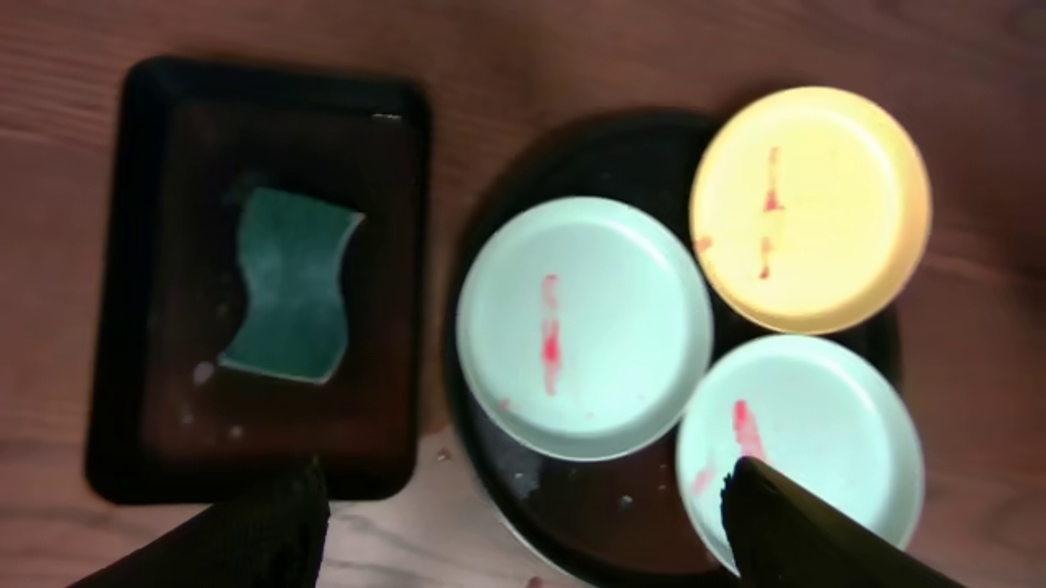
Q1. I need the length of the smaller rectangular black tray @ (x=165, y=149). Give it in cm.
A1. I'd guess 26.7 centimetres.

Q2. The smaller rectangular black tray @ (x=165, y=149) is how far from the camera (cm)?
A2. About 35.1 centimetres from the camera.

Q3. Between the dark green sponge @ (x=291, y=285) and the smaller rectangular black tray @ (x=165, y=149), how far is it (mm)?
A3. Around 131 millimetres, point to point.

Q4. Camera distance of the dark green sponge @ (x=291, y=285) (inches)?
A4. Maybe 13.2 inches.

